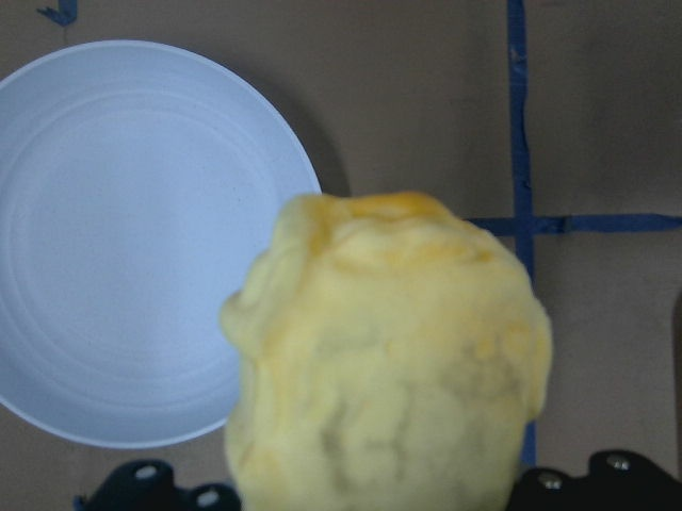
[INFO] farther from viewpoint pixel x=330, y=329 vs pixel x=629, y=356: Pixel x=629, y=356
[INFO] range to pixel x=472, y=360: 4.3 inches
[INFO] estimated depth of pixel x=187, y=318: 10.6 inches
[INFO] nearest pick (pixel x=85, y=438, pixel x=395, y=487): Pixel x=395, y=487
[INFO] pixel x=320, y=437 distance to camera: 4.1 inches
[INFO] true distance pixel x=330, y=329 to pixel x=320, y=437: 0.9 inches
